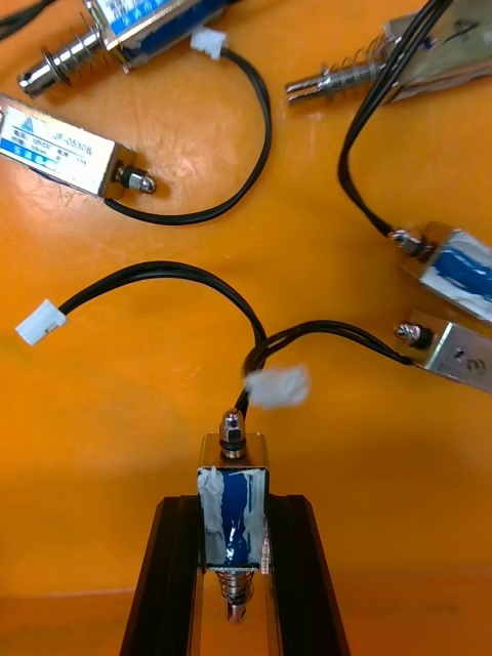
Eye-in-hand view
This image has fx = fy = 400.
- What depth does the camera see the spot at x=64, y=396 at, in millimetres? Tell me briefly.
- It's 129 millimeters away.
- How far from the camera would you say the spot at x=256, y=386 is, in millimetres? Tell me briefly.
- The depth is 124 millimeters.
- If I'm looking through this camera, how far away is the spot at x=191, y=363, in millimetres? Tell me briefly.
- 124 millimeters.
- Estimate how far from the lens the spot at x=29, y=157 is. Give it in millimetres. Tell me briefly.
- The spot at x=29, y=157 sits about 94 millimeters away.
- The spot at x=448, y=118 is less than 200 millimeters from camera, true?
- yes
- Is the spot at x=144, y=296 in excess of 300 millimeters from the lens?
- no
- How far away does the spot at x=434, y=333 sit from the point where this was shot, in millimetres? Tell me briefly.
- 103 millimeters, roughly.
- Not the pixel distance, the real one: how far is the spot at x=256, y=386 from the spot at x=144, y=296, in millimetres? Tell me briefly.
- ~44 millimeters
